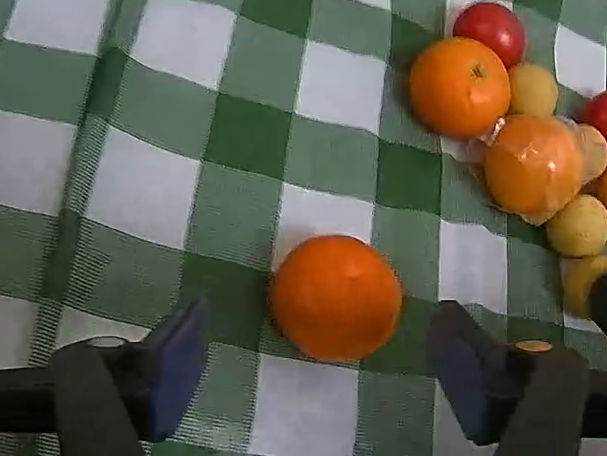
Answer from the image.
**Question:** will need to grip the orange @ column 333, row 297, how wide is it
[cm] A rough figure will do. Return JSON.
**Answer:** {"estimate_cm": 4}

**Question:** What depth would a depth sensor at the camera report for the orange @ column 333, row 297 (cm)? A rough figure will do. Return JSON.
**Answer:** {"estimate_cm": 19}

